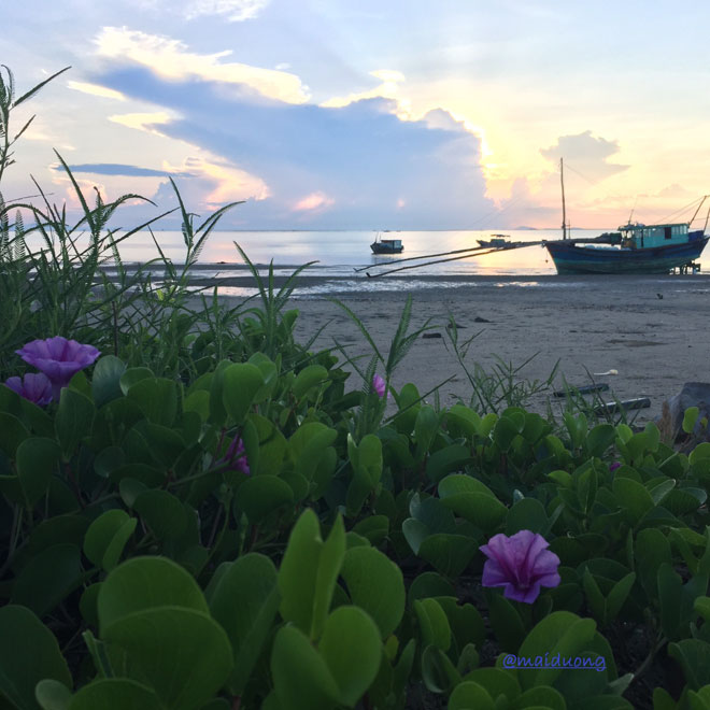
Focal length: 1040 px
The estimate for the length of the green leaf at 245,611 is 8 cm.
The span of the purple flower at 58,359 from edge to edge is 5 cm.
